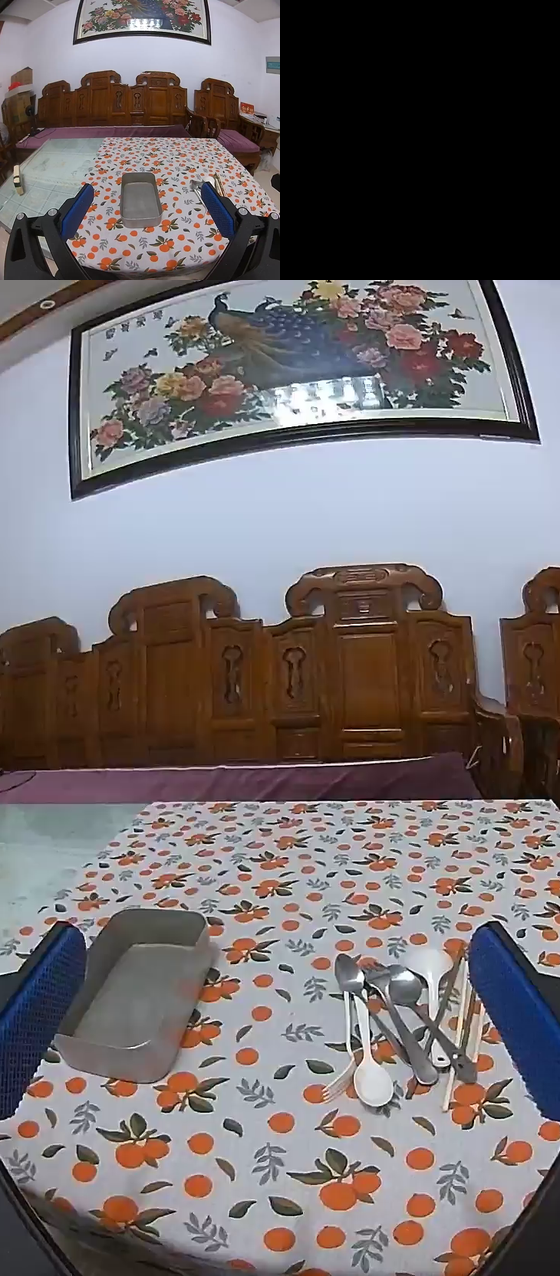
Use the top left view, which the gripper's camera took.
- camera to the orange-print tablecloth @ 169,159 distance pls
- I'd estimate 0.678 meters.
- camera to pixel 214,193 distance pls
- I'd estimate 0.084 meters.
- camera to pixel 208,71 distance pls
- I'd estimate 1.389 meters.
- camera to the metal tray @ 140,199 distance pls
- I'd estimate 0.435 meters.
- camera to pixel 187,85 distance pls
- I'd estimate 1.480 meters.
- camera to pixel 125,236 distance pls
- I'd estimate 0.301 meters.
